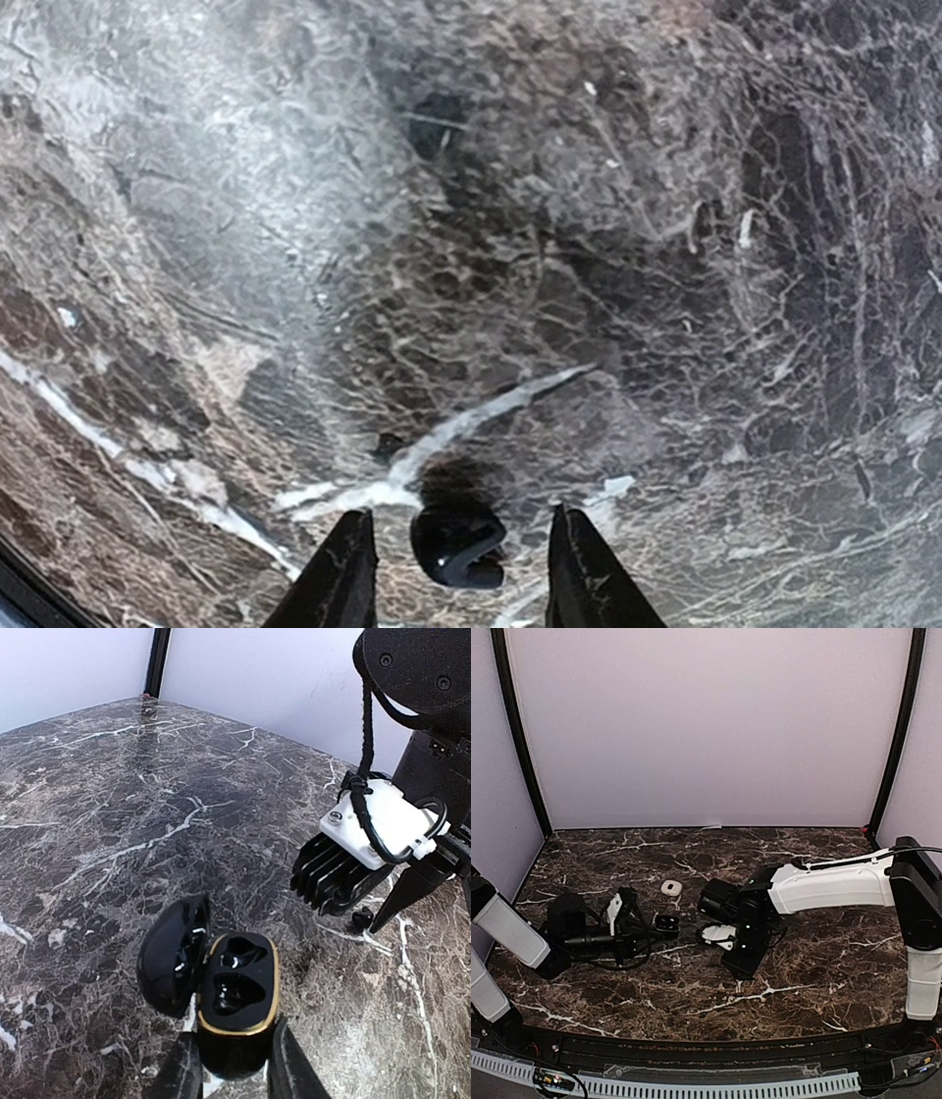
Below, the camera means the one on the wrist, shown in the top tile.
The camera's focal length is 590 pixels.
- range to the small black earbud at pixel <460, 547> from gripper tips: 7 millimeters
